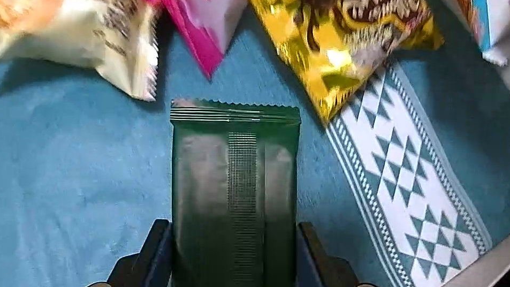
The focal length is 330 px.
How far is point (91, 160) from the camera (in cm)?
15.9
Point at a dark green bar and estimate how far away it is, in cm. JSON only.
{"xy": [235, 194], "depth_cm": 11.0}
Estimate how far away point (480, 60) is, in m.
0.188
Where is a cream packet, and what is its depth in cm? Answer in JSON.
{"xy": [58, 7], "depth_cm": 12.6}
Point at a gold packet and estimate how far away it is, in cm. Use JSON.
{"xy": [347, 17], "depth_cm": 14.8}
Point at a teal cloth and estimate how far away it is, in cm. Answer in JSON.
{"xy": [31, 162], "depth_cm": 15.6}
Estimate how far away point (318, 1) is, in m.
0.146
